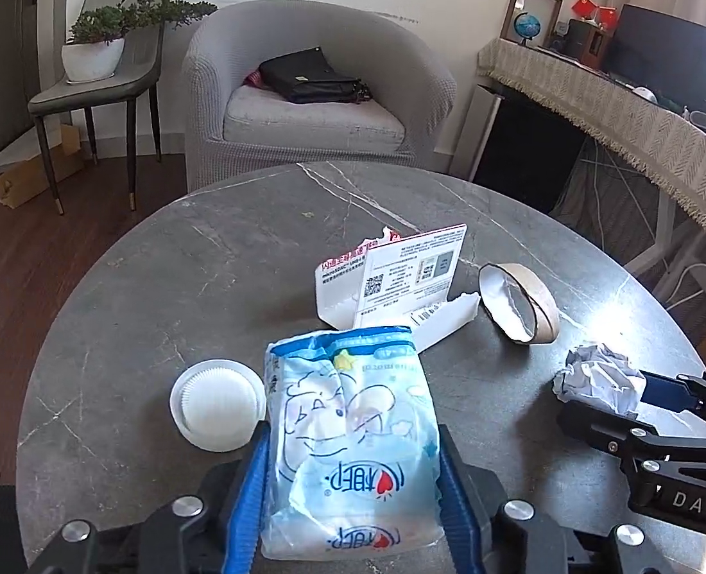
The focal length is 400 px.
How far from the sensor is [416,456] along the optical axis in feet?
0.333

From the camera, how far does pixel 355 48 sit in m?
1.178

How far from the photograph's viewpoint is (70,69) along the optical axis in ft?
2.932

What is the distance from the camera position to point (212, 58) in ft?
2.547

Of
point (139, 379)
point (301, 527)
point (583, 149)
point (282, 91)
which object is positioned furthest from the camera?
point (583, 149)

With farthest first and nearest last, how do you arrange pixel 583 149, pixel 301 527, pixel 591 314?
pixel 583 149, pixel 591 314, pixel 301 527

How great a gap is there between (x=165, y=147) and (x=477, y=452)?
171.1 centimetres

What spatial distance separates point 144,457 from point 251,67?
133.9cm

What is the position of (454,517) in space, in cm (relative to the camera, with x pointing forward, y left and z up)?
(8.1, -2.5, -5.5)

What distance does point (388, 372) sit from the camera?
0.399 feet

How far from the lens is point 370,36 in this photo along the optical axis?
1.141m

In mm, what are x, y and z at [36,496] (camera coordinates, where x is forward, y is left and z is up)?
(104, 130, -80)

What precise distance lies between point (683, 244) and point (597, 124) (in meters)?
0.437

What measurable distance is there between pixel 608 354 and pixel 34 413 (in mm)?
295

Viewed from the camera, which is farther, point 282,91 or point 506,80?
point 506,80

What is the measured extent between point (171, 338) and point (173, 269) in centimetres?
5.4

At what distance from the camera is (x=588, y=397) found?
16.3 centimetres

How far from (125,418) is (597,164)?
1.785 meters

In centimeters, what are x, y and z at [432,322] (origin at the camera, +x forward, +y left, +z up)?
(19.2, -3.9, -1.7)

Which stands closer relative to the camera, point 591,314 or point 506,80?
point 591,314

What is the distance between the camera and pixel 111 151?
1429mm

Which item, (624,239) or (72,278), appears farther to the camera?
(624,239)

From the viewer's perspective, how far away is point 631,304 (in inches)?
11.41
